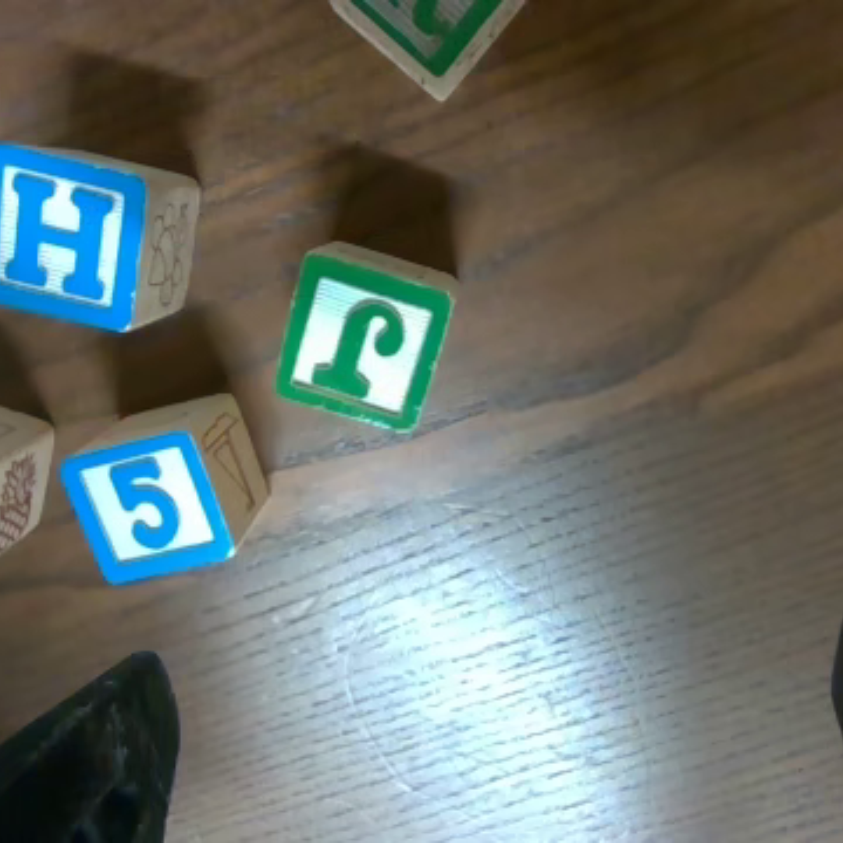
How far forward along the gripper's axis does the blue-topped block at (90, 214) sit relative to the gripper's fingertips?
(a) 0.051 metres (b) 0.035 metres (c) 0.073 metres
(c) 0.073 metres
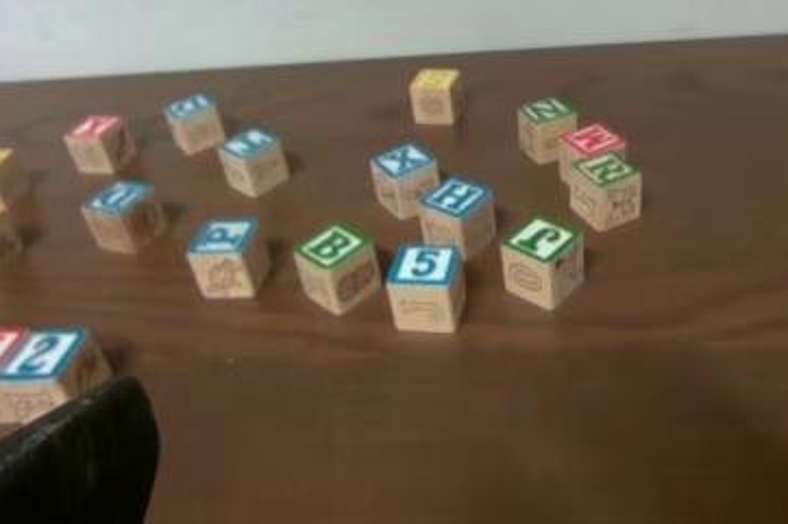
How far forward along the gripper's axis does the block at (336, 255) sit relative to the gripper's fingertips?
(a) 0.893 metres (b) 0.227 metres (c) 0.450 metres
(b) 0.227 metres
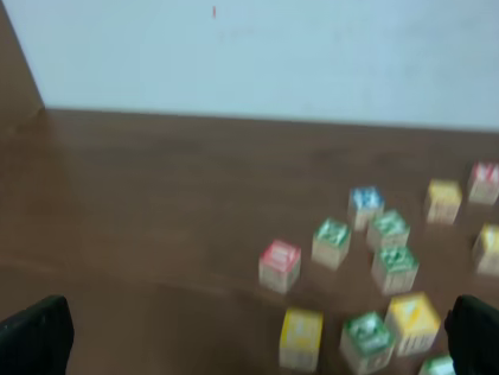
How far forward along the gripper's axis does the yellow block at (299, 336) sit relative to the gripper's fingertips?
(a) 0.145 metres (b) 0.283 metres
(a) 0.145 metres
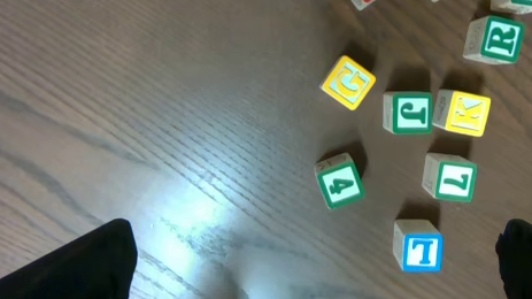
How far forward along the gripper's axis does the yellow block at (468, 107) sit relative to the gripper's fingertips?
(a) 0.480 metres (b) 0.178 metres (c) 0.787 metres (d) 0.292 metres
(b) 0.178 metres
